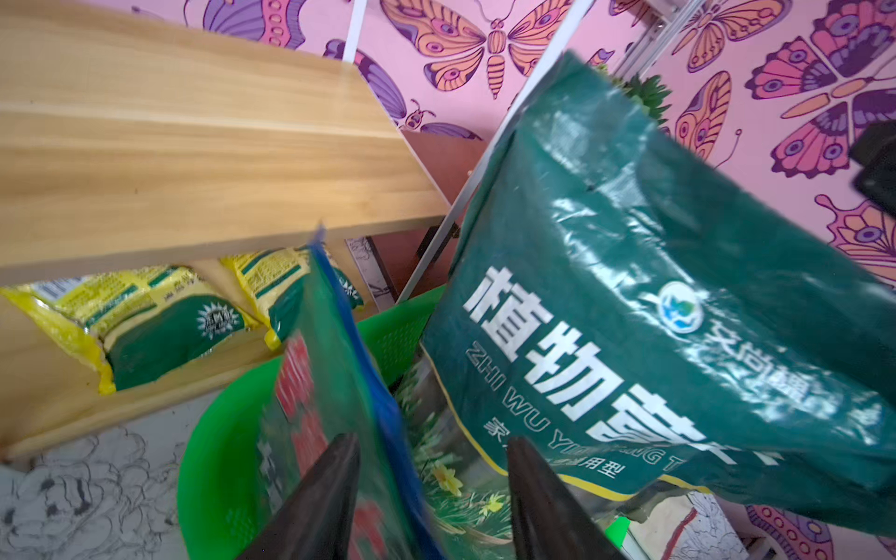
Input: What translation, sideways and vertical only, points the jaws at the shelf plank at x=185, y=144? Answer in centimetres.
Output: 13.7 centimetres to the left, then 7.0 centimetres up
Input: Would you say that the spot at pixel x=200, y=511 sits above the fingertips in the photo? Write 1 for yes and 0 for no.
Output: 0
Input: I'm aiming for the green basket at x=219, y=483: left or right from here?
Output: left
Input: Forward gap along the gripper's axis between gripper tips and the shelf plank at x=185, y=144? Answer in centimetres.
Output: 12.3 centimetres
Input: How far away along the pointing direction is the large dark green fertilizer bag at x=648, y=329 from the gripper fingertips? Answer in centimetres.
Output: 3.4 centimetres
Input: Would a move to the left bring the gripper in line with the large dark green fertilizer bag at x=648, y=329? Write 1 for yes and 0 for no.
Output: 0
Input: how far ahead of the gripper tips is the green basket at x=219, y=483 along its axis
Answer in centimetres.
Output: 5.7 centimetres
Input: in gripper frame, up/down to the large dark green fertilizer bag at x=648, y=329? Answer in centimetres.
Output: 1.7 centimetres up
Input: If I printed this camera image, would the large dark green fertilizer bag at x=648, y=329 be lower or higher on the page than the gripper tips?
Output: higher
